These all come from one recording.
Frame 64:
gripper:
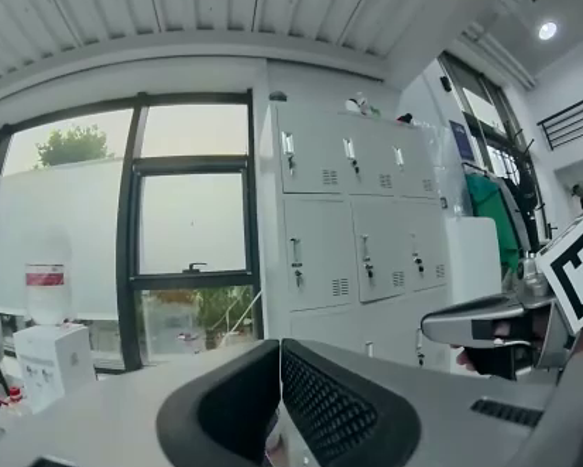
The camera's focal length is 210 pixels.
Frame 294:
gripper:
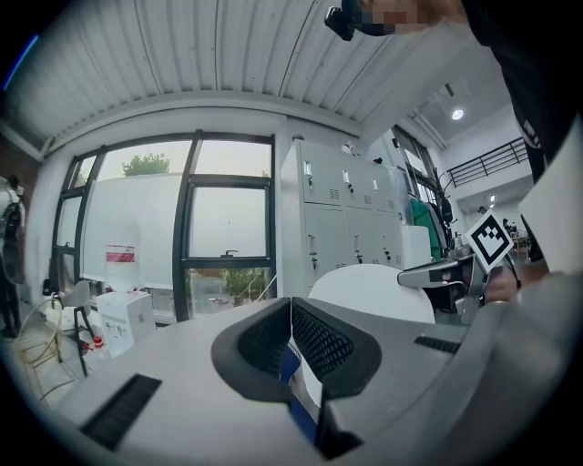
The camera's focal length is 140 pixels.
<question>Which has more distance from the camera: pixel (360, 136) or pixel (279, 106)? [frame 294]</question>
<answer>pixel (360, 136)</answer>
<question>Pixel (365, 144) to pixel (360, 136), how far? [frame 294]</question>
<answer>0.17m</answer>
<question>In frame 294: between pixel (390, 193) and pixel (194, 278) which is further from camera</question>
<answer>pixel (194, 278)</answer>
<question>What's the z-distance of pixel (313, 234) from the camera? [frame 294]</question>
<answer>0.76m</answer>
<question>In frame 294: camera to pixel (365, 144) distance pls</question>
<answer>1.91m</answer>
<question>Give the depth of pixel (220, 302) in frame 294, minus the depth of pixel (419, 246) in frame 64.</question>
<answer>0.27m</answer>
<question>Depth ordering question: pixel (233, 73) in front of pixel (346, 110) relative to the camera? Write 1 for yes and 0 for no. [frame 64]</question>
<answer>0</answer>
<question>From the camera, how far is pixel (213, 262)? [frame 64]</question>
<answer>1.51m</answer>
